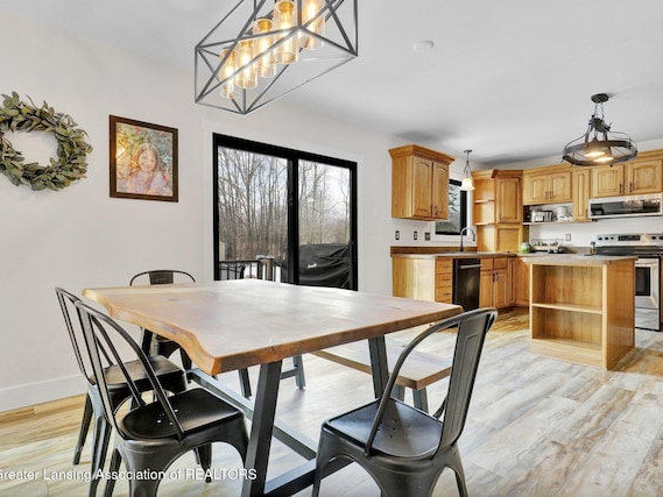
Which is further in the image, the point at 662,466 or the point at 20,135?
the point at 20,135

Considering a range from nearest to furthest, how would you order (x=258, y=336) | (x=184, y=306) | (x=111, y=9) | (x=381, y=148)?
(x=258, y=336) → (x=184, y=306) → (x=111, y=9) → (x=381, y=148)

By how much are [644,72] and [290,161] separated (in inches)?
122

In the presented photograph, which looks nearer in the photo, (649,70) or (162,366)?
(162,366)

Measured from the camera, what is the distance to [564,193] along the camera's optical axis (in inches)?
222

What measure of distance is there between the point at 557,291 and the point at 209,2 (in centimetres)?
361

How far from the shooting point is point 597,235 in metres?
5.53

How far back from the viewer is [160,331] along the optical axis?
1.16 metres

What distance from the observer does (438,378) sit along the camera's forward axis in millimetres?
1723

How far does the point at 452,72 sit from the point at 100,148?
9.00 feet

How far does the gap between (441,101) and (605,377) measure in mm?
2767

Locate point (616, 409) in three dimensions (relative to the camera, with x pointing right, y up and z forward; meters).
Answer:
(1.76, -0.99, 2.41)

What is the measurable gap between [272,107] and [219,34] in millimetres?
1155

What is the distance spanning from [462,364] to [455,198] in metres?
5.51

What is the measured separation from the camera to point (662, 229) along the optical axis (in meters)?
5.04

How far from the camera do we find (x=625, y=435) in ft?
6.80

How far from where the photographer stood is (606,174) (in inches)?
206

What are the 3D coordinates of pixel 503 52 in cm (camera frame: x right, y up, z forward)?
(125, 142, 283)

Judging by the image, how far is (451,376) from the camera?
41.3 inches

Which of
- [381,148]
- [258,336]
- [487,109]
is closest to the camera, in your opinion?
[258,336]

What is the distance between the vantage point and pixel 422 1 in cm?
224

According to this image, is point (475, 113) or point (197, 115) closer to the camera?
point (197, 115)

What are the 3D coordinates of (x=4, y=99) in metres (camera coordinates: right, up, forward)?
(-1.99, 0.91, 2.35)
